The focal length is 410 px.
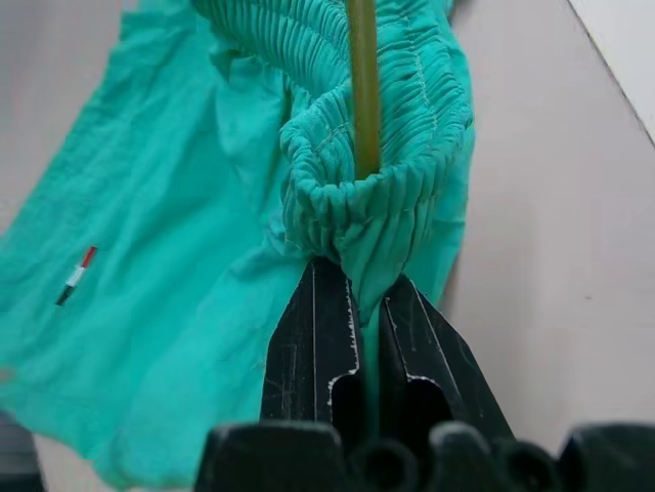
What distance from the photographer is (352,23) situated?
0.230ft

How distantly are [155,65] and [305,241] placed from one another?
214 millimetres

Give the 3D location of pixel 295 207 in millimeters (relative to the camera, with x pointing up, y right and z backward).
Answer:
(7, -5, -76)

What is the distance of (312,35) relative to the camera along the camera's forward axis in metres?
0.122

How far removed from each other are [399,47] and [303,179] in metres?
0.050

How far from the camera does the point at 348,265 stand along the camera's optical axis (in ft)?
0.239

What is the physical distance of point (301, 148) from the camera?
8.6cm

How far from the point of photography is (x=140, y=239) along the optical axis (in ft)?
0.663

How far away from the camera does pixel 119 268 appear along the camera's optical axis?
204 millimetres

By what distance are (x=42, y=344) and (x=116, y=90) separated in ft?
0.512

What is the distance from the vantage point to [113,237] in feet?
0.699

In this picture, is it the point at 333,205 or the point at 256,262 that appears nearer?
the point at 333,205

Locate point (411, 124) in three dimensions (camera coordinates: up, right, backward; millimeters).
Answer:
(25, 19, -84)

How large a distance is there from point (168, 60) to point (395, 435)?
0.240 meters

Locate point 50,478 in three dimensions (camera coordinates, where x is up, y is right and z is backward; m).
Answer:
(-0.124, -0.146, -0.214)

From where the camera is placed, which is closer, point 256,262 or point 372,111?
point 372,111

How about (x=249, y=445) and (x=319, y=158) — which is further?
(x=319, y=158)

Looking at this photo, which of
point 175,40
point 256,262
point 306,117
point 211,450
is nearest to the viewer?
point 211,450

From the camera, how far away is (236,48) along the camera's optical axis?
16.7 cm

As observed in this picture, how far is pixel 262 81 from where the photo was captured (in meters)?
0.154

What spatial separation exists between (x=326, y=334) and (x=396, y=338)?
0.46 inches

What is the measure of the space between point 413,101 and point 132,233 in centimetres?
16.7

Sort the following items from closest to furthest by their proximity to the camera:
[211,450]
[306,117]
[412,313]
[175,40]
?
[211,450] → [412,313] → [306,117] → [175,40]
